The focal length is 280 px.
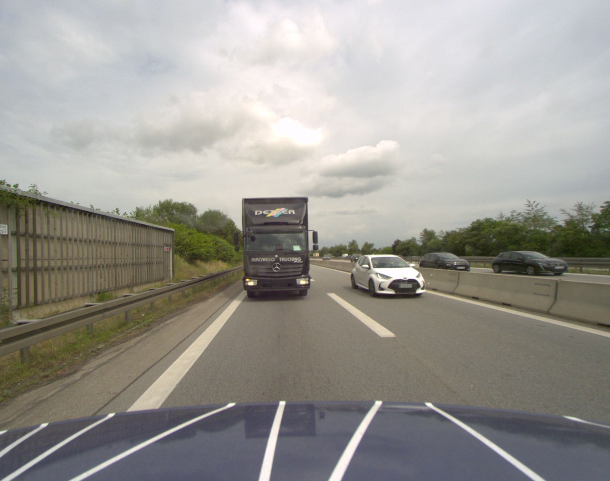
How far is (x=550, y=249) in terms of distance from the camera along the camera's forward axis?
166 feet

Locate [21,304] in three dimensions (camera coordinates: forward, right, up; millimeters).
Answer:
(5533, -6102, -1370)

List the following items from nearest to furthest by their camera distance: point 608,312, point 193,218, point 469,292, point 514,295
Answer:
point 608,312, point 514,295, point 469,292, point 193,218

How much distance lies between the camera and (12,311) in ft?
16.9

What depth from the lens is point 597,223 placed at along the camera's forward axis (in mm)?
46373

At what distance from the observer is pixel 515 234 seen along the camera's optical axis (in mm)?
63807

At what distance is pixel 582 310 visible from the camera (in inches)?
250

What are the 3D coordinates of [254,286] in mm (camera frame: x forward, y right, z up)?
(9344, -1745, -1559)

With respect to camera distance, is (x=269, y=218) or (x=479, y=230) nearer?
(x=269, y=218)

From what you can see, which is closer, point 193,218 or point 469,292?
point 469,292

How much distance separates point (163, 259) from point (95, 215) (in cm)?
529

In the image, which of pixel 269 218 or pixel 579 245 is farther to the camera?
pixel 579 245

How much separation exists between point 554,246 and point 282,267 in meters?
57.3

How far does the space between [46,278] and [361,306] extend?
8377mm

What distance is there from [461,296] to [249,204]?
8235 mm

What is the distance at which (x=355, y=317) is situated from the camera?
731 cm

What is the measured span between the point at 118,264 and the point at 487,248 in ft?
248

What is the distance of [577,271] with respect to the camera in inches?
783

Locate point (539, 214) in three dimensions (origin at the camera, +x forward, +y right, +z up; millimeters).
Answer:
(65880, 49456, 5238)

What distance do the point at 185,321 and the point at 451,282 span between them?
9.19m

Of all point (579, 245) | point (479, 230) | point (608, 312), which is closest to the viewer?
point (608, 312)

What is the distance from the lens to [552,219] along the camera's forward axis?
59.1 metres

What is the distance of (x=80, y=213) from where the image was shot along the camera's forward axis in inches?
290
